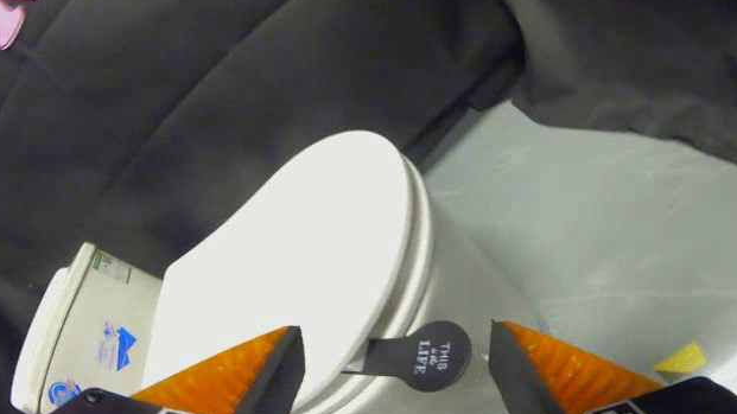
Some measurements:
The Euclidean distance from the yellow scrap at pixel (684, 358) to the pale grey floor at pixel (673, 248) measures 20 centimetres.
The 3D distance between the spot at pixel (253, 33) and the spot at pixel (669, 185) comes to 80 centimetres.
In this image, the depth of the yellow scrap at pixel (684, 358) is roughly 32 centimetres.
